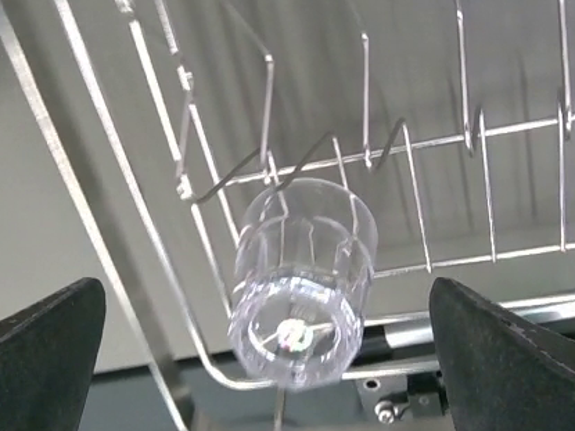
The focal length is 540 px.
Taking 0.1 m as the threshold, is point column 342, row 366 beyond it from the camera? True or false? True.
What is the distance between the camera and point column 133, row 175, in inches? 11.2 in.
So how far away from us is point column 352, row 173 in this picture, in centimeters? 27.0 cm.
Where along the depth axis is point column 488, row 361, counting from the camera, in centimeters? 10.8 cm.
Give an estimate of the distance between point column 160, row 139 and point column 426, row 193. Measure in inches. 5.4 in.
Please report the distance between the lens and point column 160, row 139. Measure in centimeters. 27.4 cm.
